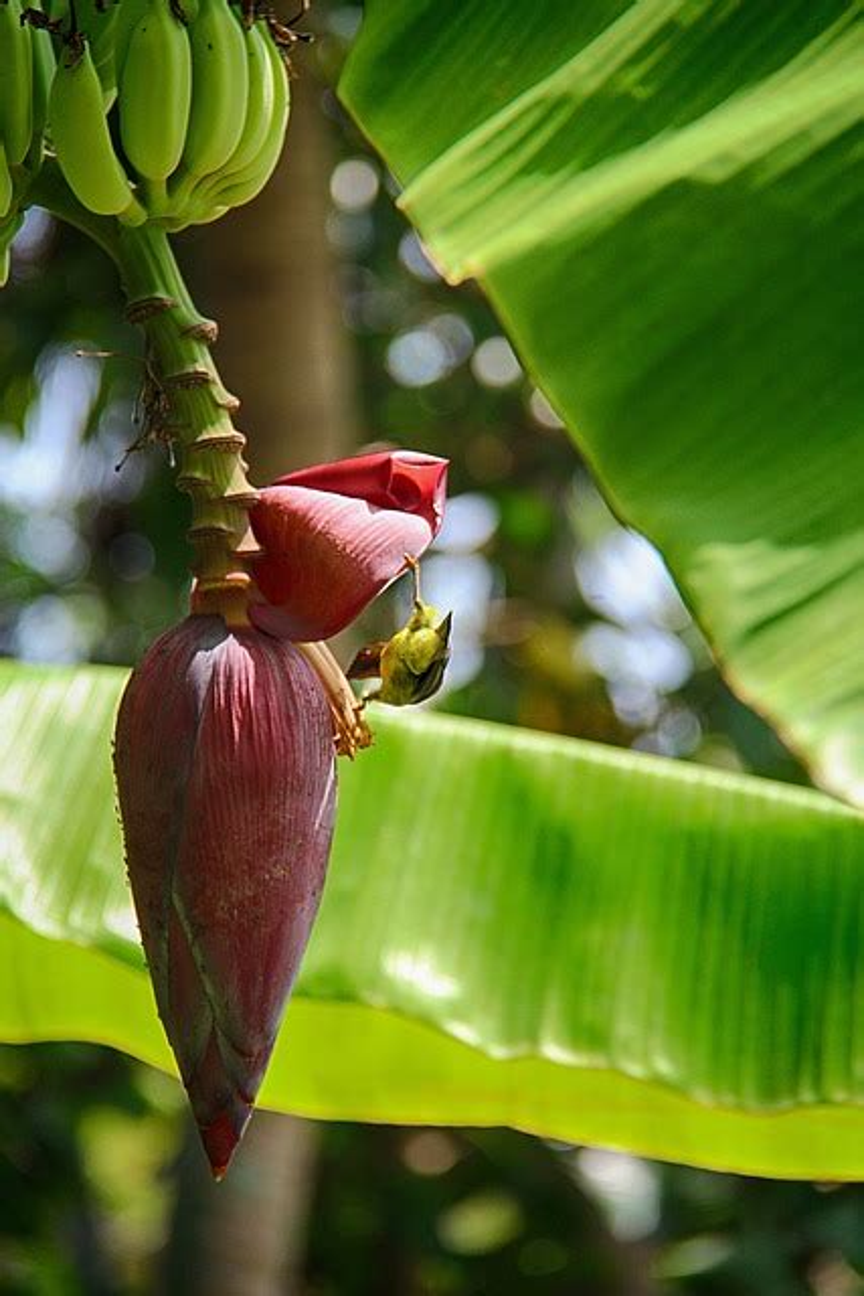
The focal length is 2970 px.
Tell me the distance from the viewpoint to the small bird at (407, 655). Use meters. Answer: The small bird at (407, 655) sits about 1.275 m away.
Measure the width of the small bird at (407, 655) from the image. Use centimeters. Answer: I'd say 3.5 cm.
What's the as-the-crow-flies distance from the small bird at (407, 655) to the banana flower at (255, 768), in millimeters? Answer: Straight line: 113 mm.
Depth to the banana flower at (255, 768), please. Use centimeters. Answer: Approximately 119.0 cm.
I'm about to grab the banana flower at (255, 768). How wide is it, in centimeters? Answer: About 9.1 cm.
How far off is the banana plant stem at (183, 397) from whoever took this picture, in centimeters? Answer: Around 125.4 cm.
